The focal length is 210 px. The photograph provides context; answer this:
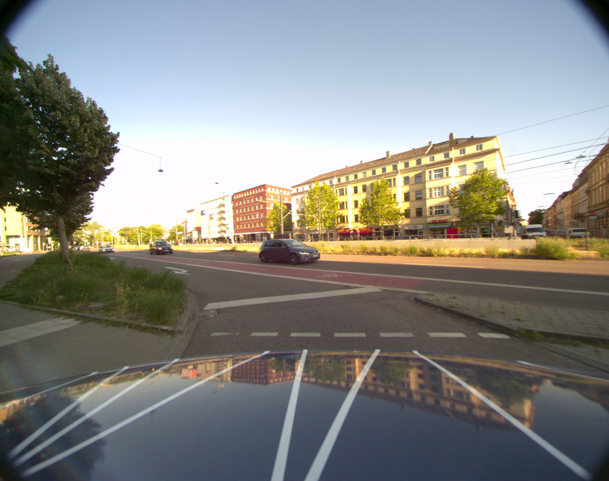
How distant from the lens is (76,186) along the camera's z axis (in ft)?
24.3

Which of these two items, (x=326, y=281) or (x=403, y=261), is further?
(x=403, y=261)

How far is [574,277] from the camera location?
676 centimetres

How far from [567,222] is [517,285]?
8141cm

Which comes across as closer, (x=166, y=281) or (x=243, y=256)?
(x=166, y=281)

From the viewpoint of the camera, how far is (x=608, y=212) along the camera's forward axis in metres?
31.6

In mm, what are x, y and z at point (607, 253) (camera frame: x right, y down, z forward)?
(12215, 444, 8658)

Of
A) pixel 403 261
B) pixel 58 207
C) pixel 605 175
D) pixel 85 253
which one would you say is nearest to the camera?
pixel 58 207

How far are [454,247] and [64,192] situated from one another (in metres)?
20.6

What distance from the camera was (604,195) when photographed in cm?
3392

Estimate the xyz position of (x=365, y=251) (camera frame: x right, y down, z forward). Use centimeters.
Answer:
(426, 61, 1528)

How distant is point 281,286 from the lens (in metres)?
7.49

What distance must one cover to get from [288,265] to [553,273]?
10873mm

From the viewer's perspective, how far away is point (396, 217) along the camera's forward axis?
39471mm

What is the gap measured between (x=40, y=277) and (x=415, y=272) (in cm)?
1484

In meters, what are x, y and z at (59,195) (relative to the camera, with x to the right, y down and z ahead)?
(-8.42, -1.60, 7.31)

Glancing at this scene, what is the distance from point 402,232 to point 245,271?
41.4m

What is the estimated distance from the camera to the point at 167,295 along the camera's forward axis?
596cm

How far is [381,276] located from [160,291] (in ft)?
25.3

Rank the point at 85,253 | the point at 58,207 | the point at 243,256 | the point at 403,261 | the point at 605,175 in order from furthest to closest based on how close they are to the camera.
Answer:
the point at 605,175 > the point at 85,253 > the point at 243,256 > the point at 403,261 > the point at 58,207

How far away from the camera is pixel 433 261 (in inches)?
435

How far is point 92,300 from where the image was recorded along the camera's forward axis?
18.2 ft
